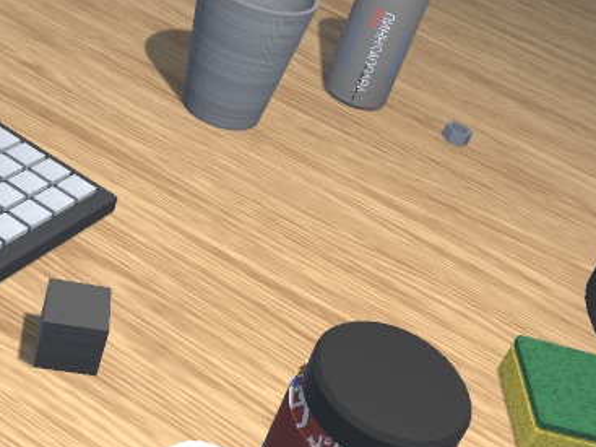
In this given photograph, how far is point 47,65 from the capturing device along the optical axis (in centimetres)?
65.3

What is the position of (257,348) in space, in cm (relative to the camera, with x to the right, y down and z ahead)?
(-2.1, 6.5, 49.6)

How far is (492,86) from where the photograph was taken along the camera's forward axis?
873mm

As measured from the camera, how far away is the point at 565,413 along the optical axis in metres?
0.492

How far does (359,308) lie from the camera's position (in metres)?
0.551

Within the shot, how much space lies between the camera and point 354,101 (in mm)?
743

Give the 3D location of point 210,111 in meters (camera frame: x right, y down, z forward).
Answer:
(-0.061, -0.077, 0.652)

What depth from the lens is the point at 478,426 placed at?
1.655ft

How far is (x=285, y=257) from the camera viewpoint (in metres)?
0.566

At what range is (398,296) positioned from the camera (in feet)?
1.876
